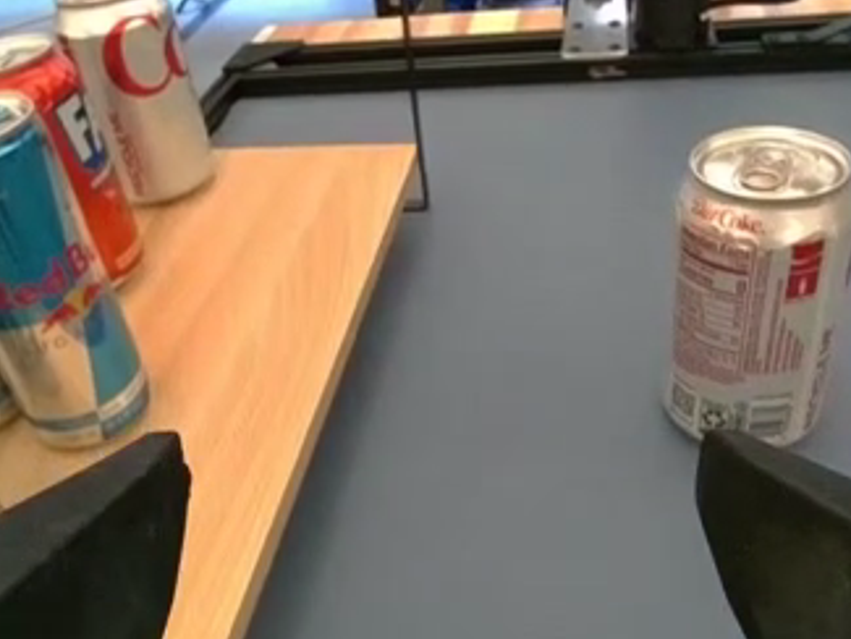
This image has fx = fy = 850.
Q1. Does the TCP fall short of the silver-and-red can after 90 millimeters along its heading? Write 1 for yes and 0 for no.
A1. 1

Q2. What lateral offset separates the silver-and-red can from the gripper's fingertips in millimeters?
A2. 133 millimeters to the right.

